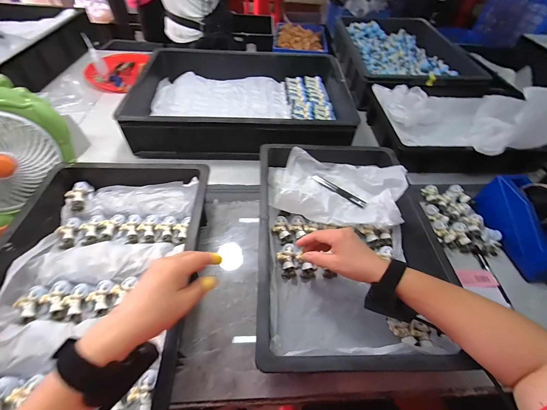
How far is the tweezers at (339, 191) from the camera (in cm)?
59.0
